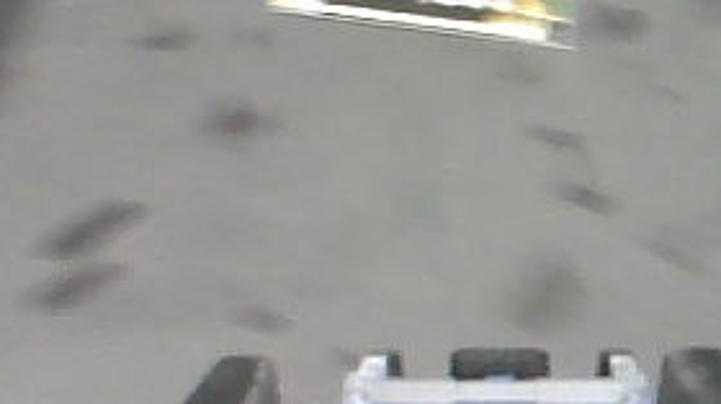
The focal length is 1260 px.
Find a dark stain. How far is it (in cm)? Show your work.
Position in the image: (106, 217)
Edge pixels: (48, 256), (135, 202)
Size in the image = √((135 - 48)² + (256 - 202)²) = 102 px
True size ≈ 3.0 cm
Distance from the camera = focal length · true size / size in the image = 1260 · 3.0 / 102 = 37.1 cm
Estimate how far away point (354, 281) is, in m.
0.368
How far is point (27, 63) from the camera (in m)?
0.439
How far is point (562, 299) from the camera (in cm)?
35.9
